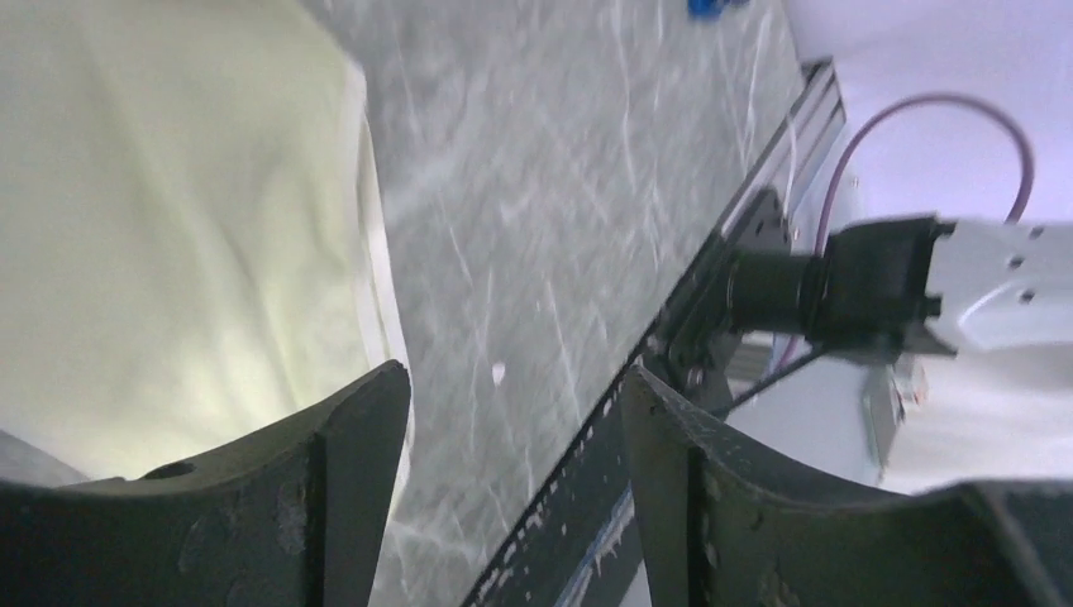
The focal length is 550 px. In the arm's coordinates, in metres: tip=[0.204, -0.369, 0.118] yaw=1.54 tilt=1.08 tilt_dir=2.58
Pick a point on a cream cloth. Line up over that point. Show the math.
Cream cloth: at (199, 310)
Spot straight below the gripper: (349, 343)
Error right in the image ≈ -0.052 m
Error up in the image ≈ 0.013 m
Image right, in the arm's axes = (cos(yaw), sin(yaw)) = (cos(1.54), sin(1.54)) = (0.031, 1.000)
Image up, in the arm's axes = (-sin(yaw), cos(yaw)) = (-1.000, 0.031)
Move = error right × image right + error up × image up = -0.052 × (0.031, 1.000) + 0.013 × (-1.000, 0.031) = (-0.015, -0.052) m
New position = tip + move = (0.204, -0.369) + (-0.015, -0.052) = (0.189, -0.421) m
Length of the move = √((-0.015)² + (-0.052)²) = 0.054 m
Already lined up (within 0.02 m)? 0.054 ≥ 0.02, so no
